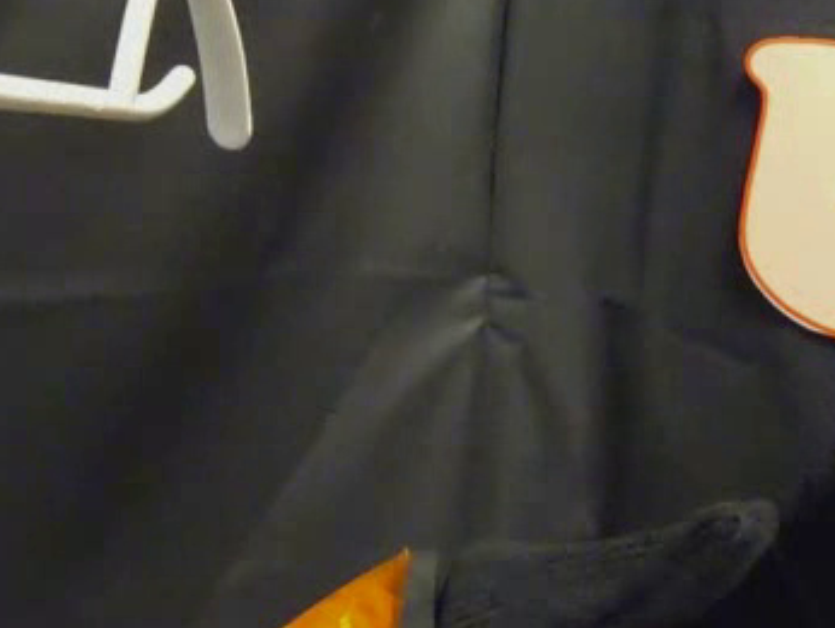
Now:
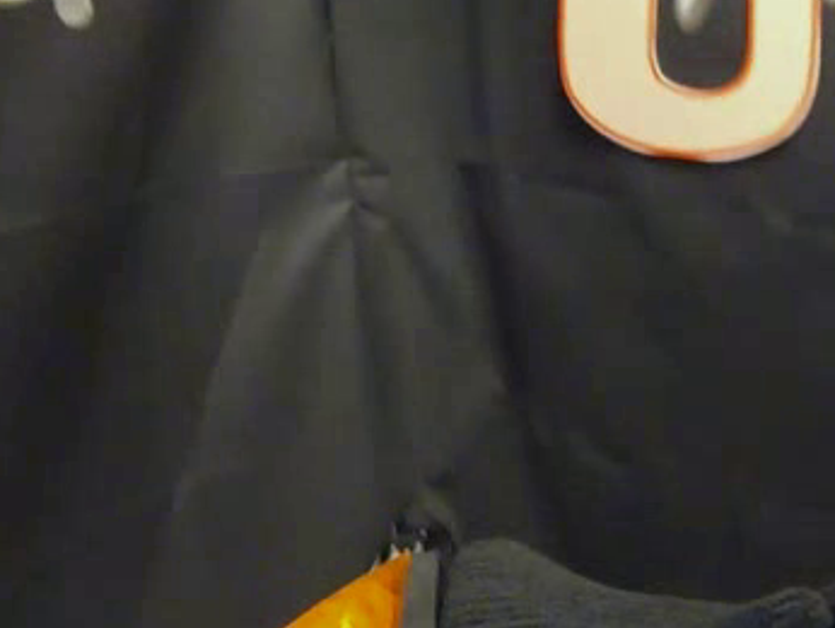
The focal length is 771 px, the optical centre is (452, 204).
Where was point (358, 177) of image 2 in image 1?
[495, 296]
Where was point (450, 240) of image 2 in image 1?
[577, 375]
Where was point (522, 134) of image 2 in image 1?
[679, 279]
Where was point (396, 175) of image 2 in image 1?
[536, 300]
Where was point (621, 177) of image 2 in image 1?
[779, 348]
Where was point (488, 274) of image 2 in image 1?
[610, 419]
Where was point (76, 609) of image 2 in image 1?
out of view
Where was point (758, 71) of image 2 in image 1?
out of view
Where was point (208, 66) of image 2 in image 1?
[362, 150]
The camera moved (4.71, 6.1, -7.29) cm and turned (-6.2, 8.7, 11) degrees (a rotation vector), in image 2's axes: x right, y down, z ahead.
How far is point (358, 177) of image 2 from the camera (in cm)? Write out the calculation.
In image 1: (495, 296)
Lens distortion: too large to triangulate
Depth ≈ 102.9 cm
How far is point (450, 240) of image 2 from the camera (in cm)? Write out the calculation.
In image 1: (577, 375)
Lens distortion: too large to triangulate
Depth ≈ 101.4 cm
